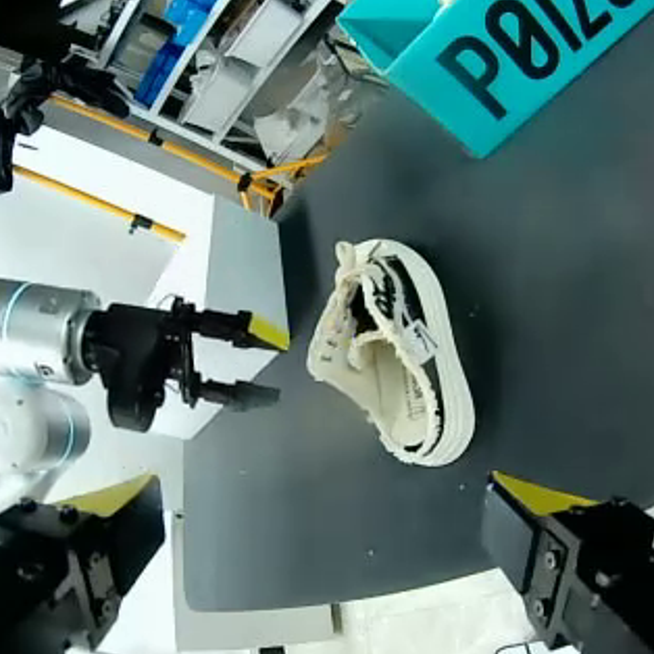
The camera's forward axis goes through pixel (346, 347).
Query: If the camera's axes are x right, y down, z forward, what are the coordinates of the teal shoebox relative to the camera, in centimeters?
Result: (13.0, -24.5, 35.1)
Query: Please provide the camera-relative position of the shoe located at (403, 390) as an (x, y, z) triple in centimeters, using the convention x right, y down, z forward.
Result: (6.8, 5.4, 38.6)
